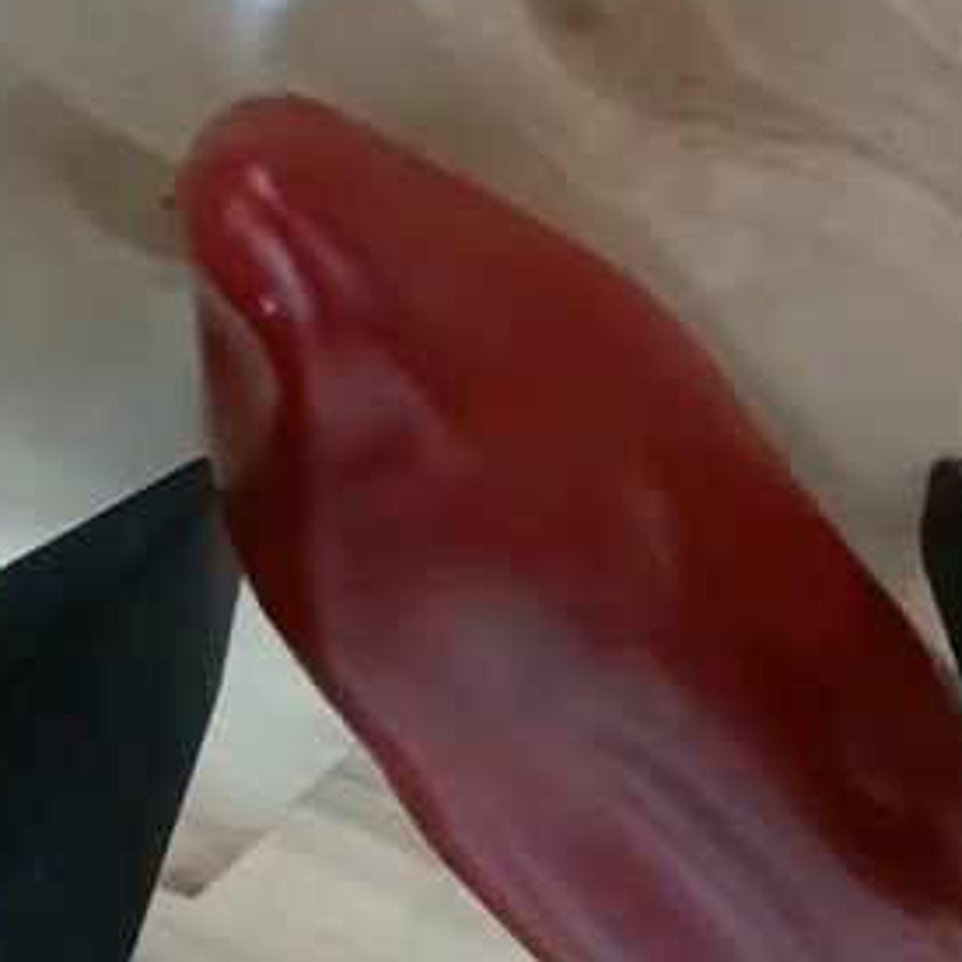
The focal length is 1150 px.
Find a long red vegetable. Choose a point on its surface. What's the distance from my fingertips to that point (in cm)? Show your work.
Where the fingertips would meet: pixel (615, 520), depth ≈ 10.9 cm
Long red vegetable: pixel (606, 648), depth ≈ 9.5 cm
Ahead = object depth − fingertip depth = 9.5 − 10.9 = -1.4 cm
Right of the fingertips ≈ -0.2 cm
Down from the fingertips ≈ 0.8 cm
Total distance = √(ahead² + right² + down²) = √((-1.4)² + (-0.2)² + 0.8²) = 1.6 cm
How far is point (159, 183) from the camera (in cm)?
9.3
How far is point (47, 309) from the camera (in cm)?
9.8
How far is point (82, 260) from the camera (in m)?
0.096
